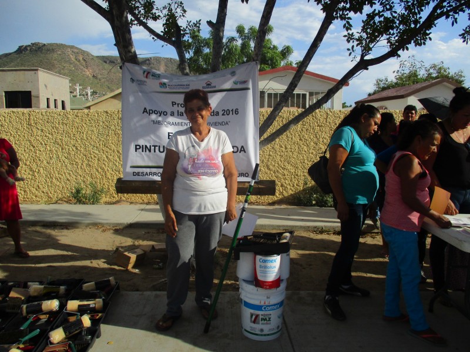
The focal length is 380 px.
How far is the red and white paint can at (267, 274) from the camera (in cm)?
287.5
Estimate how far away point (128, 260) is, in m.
4.609
